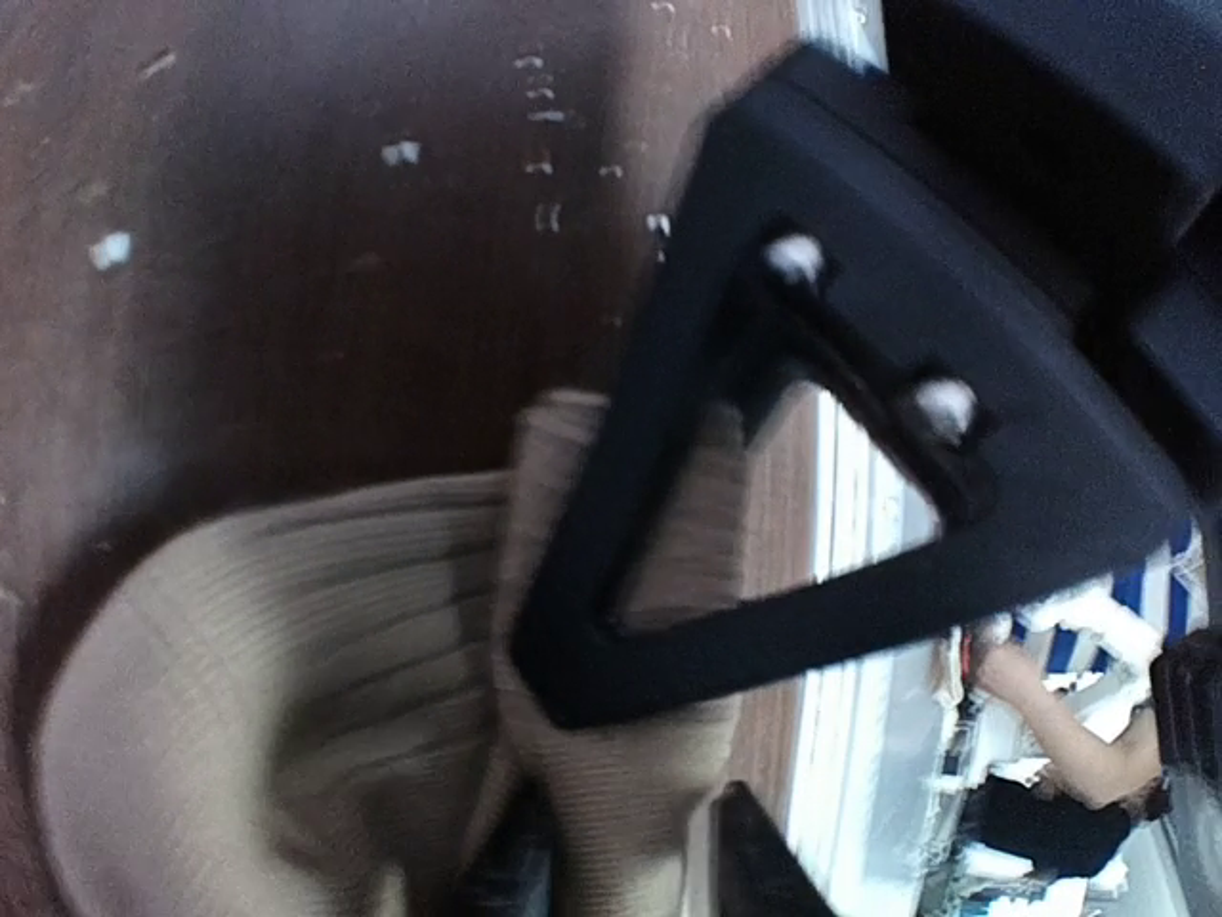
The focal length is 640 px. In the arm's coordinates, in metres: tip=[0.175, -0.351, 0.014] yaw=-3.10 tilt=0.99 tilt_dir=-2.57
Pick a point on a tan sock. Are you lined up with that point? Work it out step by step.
Tan sock: at (251, 709)
Spot straight below the gripper: (561, 784)
Gap right in the image: about -0.053 m
Gap up in the image: about 0.027 m
Image right, in the arm's axes = (cos(yaw), sin(yaw)) = (cos(-3.10), sin(-3.10)) = (-0.999, -0.042)
Image up, in the arm's axes = (-sin(yaw), cos(yaw)) = (0.042, -0.999)
Move = gap right * image right + gap up * image up = -0.053 * (-0.999, -0.042) + 0.027 * (0.042, -0.999) = (0.054, -0.025) m
Target = tip + move = (0.175, -0.351) + (0.054, -0.025) = (0.229, -0.376) m
Length of the move = sqrt(0.054^2 + (-0.025)^2) = 0.060 m
Lined up (within 0.02 m)? 0.060 >= 0.02, so no
